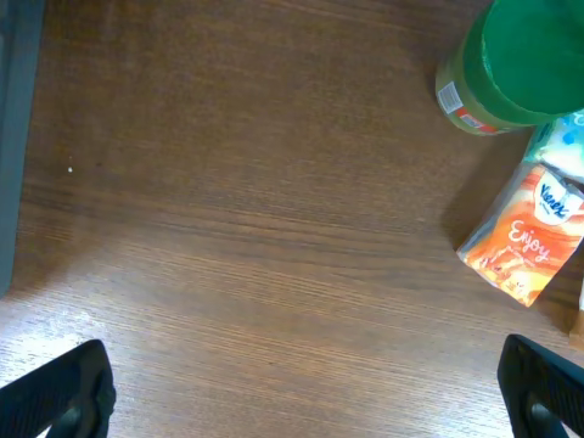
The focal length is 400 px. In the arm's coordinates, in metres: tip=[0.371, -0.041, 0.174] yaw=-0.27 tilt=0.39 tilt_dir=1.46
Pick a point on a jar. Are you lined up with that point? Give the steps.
Jar: at (538, 61)
Spot straight below the gripper: (323, 250)
Gap right in the picture: about 0.099 m
Gap up in the picture: about 0.101 m
Picture right, in the arm's axes = (cos(yaw), sin(yaw)) = (cos(-0.27), sin(-0.27)) = (0.964, -0.267)
Picture up, in the arm's axes = (-sin(yaw), cos(yaw)) = (0.267, 0.964)
Move = gap right * picture right + gap up * picture up = 0.099 * (0.964, -0.267) + 0.101 * (0.267, 0.964) = (0.122, 0.071) m
Goal = tip + move = (0.371, -0.041) + (0.122, 0.071) = (0.493, 0.030) m
Length of the move = sqrt(0.122^2 + 0.071^2) = 0.141 m
Lined up (within 0.02 m)? 0.141 >= 0.02, so no
